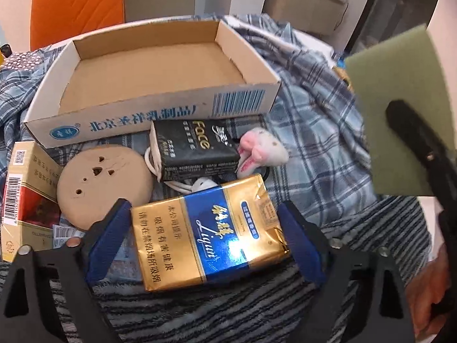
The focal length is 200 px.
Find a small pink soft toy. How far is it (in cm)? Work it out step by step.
Location: (260, 148)
Edge pixels: (251, 129), (263, 166)
Apparent size = sqrt((263 - 251)^2 + (166 - 129)^2) = 39 px
True size: about 3.3 cm
Distance from the camera = focal length * true size / apparent size = 200 * 3.3 / 39 = 16.9 cm
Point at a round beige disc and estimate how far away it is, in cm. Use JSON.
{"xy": [99, 175], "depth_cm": 13.7}
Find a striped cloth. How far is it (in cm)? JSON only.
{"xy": [315, 117], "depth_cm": 21.7}
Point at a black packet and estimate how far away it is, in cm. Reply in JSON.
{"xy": [186, 149], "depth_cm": 14.1}
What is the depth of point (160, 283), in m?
0.087
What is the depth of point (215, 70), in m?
0.244
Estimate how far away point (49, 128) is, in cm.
13.4
